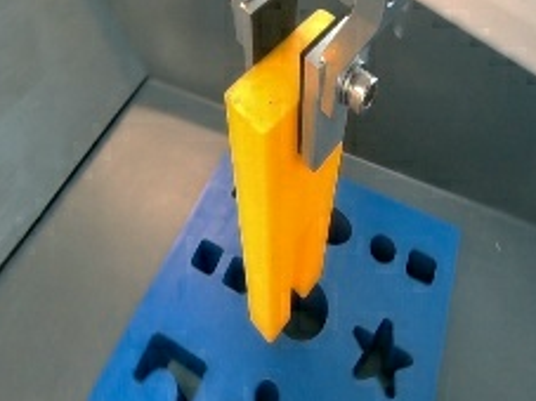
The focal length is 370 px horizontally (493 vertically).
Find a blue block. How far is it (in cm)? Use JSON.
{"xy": [348, 392], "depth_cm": 26.4}
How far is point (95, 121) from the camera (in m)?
0.458
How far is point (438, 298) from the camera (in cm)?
29.4
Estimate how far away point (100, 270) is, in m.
0.376
